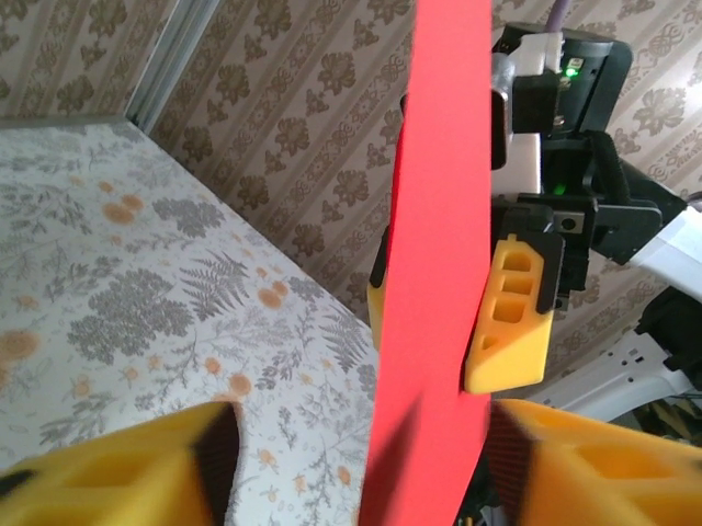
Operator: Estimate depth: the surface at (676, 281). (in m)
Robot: 0.340
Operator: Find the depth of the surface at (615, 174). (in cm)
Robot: 24.8
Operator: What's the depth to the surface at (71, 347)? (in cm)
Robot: 40.2
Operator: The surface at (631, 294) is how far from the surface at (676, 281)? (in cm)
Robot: 42.0
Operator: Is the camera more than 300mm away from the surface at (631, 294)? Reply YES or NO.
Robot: YES
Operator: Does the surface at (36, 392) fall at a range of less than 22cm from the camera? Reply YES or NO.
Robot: NO
